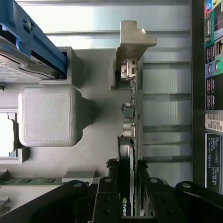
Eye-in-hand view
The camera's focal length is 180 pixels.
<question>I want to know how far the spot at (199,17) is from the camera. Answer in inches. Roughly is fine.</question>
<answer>It's 8 inches away.</answer>
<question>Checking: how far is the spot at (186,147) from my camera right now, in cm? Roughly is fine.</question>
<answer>That's 23 centimetres.</answer>
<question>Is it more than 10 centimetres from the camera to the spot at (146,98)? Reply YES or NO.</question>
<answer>YES</answer>
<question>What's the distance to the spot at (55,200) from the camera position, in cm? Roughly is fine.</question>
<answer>That's 9 centimetres.</answer>
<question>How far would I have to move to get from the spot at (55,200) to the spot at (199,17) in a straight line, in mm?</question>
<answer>Roughly 233 millimetres.</answer>
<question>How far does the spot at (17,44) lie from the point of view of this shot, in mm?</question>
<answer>About 95 millimetres from the camera.</answer>
